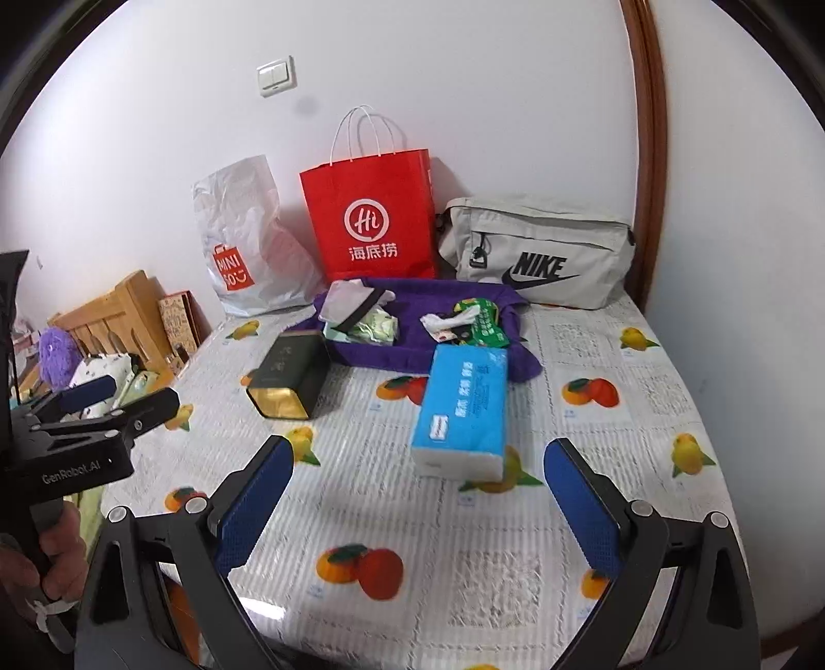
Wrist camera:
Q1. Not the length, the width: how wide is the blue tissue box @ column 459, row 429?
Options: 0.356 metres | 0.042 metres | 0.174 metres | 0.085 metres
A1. 0.085 metres

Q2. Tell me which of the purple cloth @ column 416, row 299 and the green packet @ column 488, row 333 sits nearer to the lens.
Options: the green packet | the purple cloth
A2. the green packet

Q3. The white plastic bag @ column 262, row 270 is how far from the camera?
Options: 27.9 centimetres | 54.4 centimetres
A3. 54.4 centimetres

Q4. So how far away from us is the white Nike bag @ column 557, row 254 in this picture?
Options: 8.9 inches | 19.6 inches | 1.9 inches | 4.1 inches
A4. 19.6 inches

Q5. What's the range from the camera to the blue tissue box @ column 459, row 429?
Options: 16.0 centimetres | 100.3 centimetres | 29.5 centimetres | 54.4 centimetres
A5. 29.5 centimetres

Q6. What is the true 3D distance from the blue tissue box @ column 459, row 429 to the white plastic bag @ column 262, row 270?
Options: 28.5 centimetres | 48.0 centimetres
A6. 48.0 centimetres

